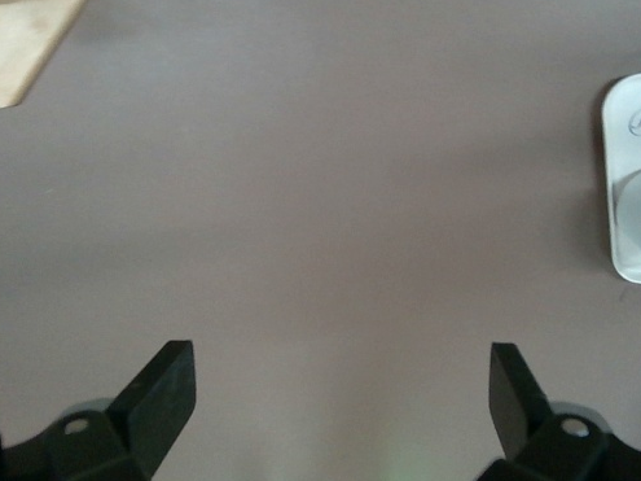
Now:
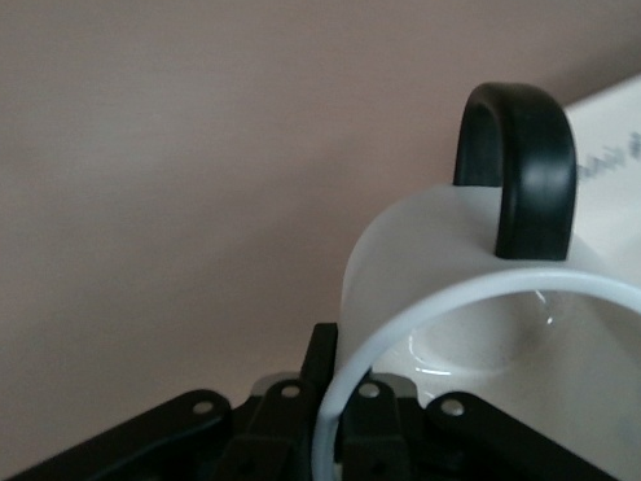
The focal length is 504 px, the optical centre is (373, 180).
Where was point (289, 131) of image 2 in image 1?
[495, 37]
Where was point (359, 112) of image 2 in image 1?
[545, 36]
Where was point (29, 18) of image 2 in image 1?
out of view
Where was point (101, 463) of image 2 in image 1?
on the gripper
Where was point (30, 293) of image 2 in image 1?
[266, 108]
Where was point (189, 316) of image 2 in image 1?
[377, 153]
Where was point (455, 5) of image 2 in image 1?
out of view
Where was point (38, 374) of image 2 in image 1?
[248, 171]
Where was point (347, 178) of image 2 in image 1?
[522, 79]
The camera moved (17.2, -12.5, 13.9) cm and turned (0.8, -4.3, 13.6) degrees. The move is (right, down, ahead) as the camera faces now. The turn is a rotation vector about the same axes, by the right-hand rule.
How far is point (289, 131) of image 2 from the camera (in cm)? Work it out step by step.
Match in image 1: (495, 37)
Lens distortion: small
Corrected for the turn = (495, 37) rotated by (-0.8, 4.3, -13.6) degrees = (498, 12)
Shift in x = 498 − 289 = 209 px
Pixels from centre = 498 − 373 = 125 px
Depth = (focal length × move right − pixels from centre × move ahead) / shift = (504 × 17.2 − 125 × 13.9) / 209 = (8668.8 − 1737.5) / 209 = 6931.3 / 209 = 33.2 cm
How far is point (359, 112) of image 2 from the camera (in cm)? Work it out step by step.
Match in image 1: (545, 36)
Lens distortion: small
Corrected for the turn = (545, 36) rotated by (-0.8, 4.3, -13.6) degrees = (548, -2)
Shift in x = 548 − 359 = 189 px
Pixels from centre = 548 − 373 = 175 px
Depth = (focal length × move right − pixels from centre × move ahead) / shift = (504 × 17.2 − 175 × 13.9) / 189 = (8668.8 − 2432.5) / 189 = 6236.3 / 189 = 33.0 cm
